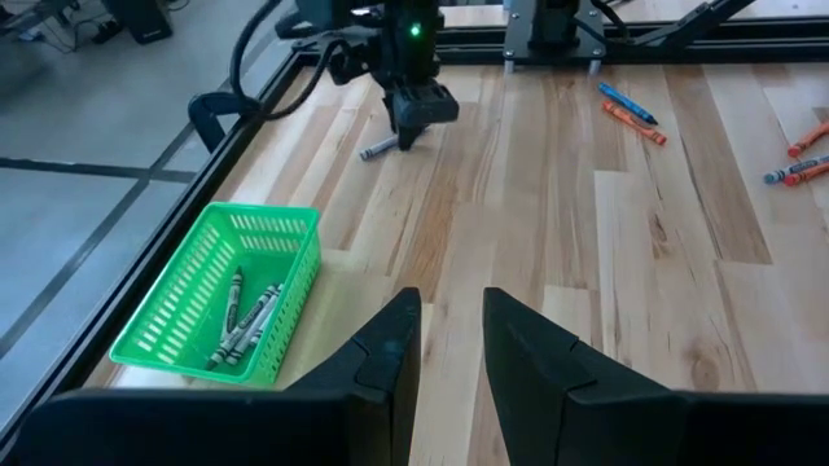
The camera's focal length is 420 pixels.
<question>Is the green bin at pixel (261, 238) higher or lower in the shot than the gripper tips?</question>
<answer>The green bin at pixel (261, 238) is higher in the shot.</answer>
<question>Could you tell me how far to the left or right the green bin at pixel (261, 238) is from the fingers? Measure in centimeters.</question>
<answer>Around 15.7 centimeters to the left.</answer>
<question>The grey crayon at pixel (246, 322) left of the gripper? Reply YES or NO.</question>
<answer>YES</answer>
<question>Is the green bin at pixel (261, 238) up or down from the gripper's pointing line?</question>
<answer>In the gripper's frame, pointing straight at the green bin at pixel (261, 238) requires the gripper to move down.</answer>
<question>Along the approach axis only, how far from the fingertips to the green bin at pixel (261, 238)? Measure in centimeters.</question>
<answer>Still 27.1 centimeters.</answer>
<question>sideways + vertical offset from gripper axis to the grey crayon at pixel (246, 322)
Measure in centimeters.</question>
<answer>You'd move 15.3 centimeters to the left and 13.1 centimeters down.</answer>
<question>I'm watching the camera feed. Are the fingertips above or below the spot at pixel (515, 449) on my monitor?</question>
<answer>The fingertips appear above the spot at pixel (515, 449) in the image.</answer>
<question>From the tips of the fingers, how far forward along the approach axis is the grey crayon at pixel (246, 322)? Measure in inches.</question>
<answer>Looks like 8.1 inches.</answer>
